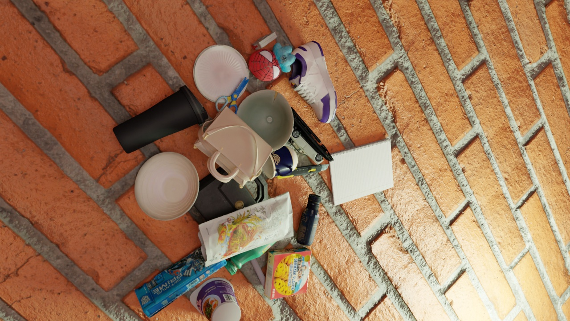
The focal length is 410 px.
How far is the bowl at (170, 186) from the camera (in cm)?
106.2
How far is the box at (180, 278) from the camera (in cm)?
113.0
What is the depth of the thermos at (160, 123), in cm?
102.9
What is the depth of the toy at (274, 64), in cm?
113.5
